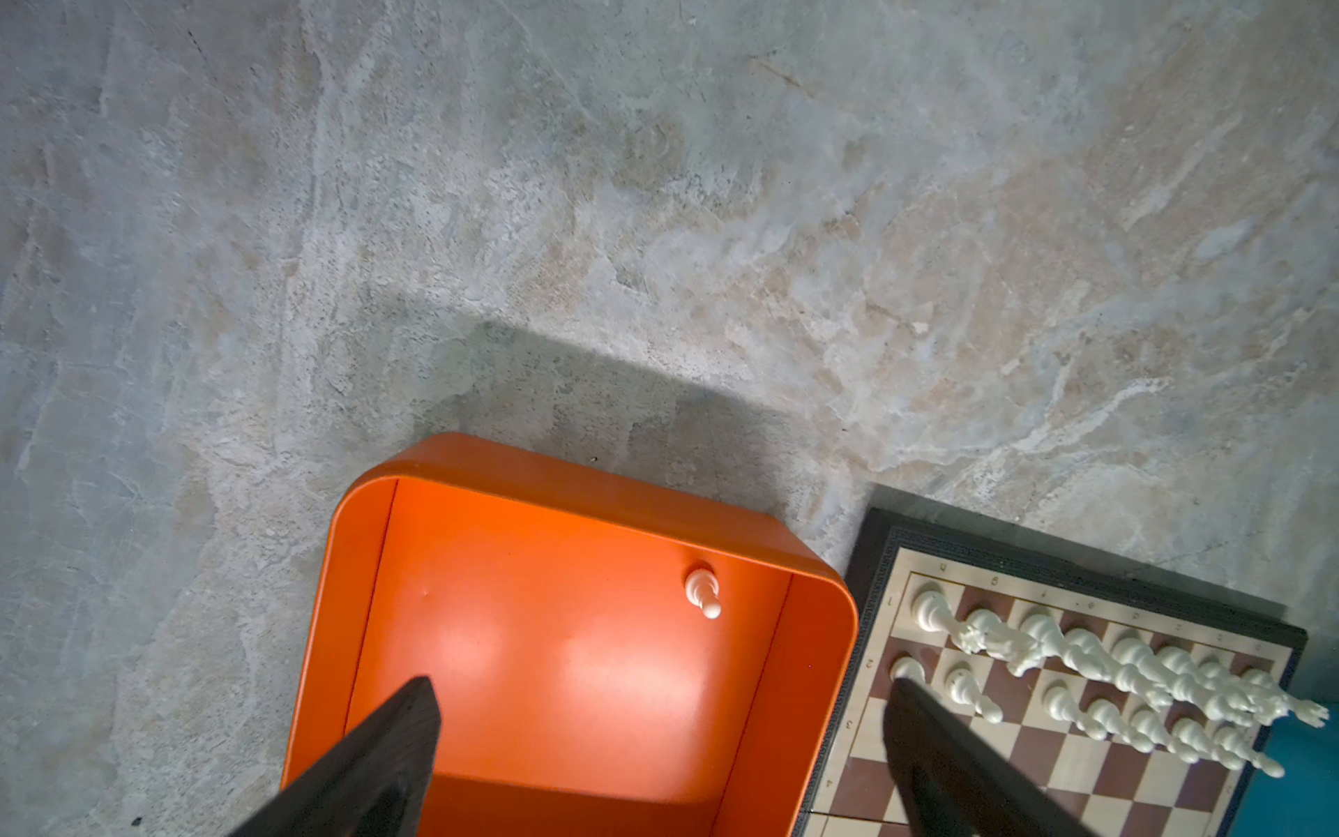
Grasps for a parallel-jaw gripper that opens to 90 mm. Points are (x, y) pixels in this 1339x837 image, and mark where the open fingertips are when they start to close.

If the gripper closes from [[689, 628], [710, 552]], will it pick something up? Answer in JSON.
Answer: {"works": true}

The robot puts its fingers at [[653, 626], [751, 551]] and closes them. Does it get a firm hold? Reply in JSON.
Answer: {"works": false, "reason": "blocked"}

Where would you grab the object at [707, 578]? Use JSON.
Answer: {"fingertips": [[667, 597], [739, 580]]}

